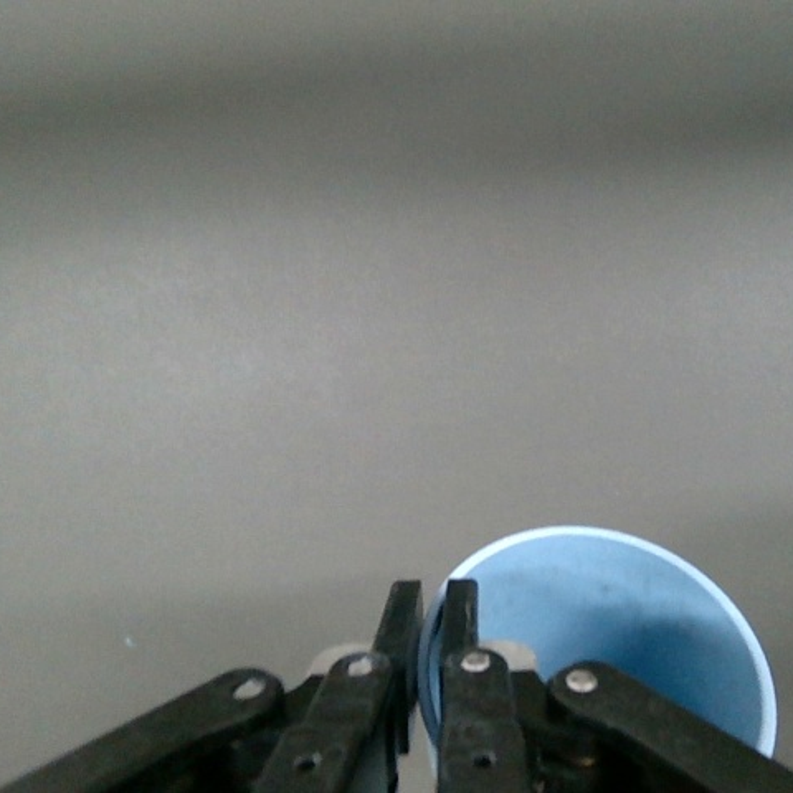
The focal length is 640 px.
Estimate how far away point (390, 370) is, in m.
0.415
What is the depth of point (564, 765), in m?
0.108
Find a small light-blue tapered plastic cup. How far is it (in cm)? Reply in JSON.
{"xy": [579, 593], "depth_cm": 17.8}
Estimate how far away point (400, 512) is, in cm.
41.5
